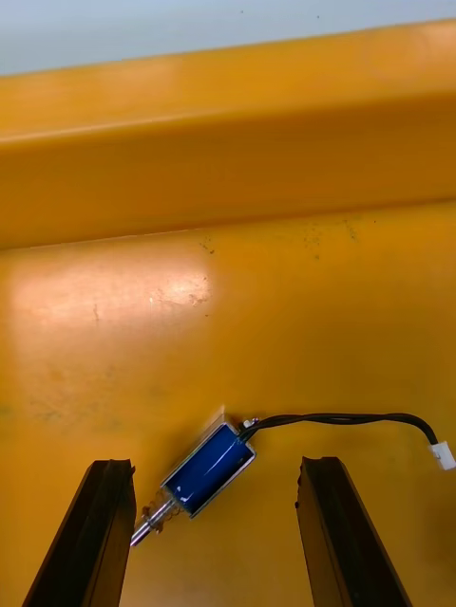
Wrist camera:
> What distance is the point at 287,243 from the camera at in cm?
Approximately 13.8 cm.
> Seen from the camera, which is farther off, the point at 204,599 or the point at 103,28?
The point at 103,28.
> Which would the camera see as farther away: the point at 296,238 or the point at 85,503?
The point at 296,238.
> Less than 20 cm from the camera: is that where the point at 191,378 is? Answer yes or no.
Yes.
> Estimate how far the point at 296,238 lies from the point at 85,503 in the physical scene. Give it in cm.
Approximately 10.5 cm.
> Could you estimate how far the point at 202,515 is from the camera in cm?
Approximately 13.2 cm.
